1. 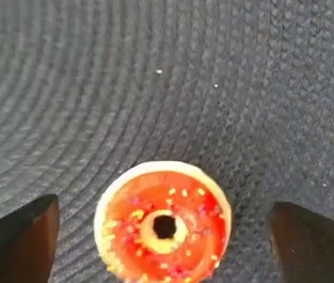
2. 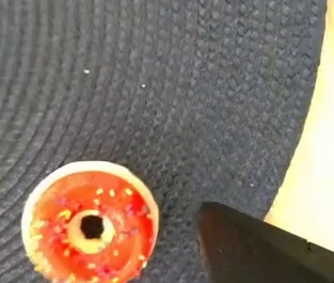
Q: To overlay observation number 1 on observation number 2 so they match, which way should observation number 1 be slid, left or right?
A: left
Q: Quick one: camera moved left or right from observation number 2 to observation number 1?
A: left
